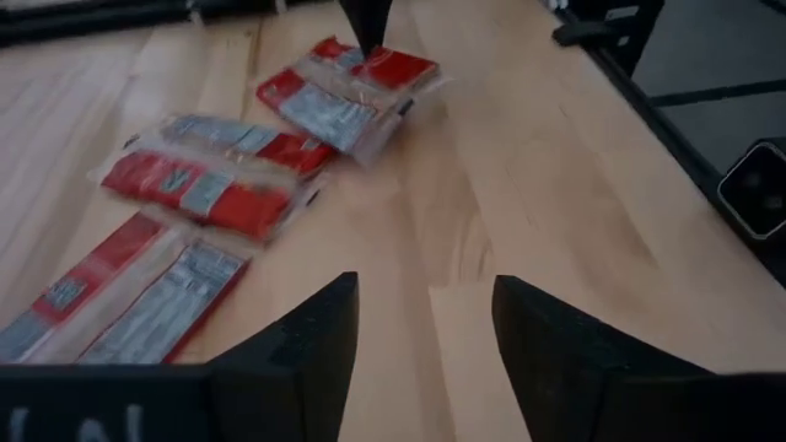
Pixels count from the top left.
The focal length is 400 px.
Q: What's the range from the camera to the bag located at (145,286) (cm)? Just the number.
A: 24.2
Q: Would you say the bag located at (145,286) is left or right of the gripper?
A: left
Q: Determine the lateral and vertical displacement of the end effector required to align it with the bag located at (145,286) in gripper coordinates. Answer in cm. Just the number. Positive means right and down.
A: -16.4, 6.3
